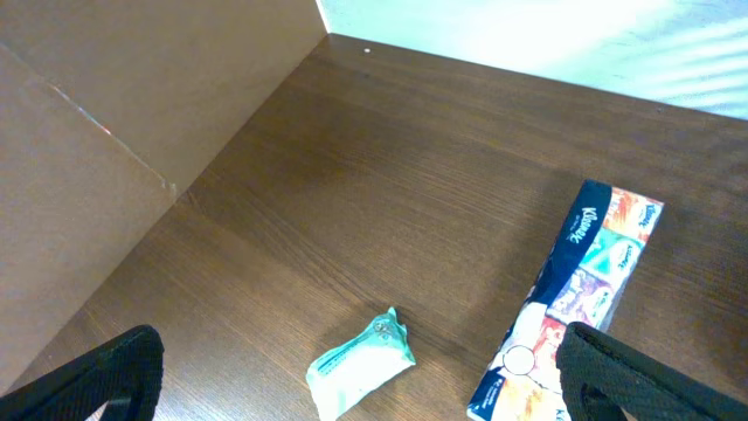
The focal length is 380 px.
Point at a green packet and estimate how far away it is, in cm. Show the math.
Pixel: (357, 366)
Edges: (314, 397), (406, 333)
Size in pixels = √((406 − 314)² + (397 − 333)²) = 112 px
Physical size ≈ 11.2 cm
Depth = focal length × physical size / size in pixels = 380 × 11.2 / 112 = 38.0 cm
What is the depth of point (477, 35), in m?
0.566
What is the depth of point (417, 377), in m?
0.392
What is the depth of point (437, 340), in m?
0.406
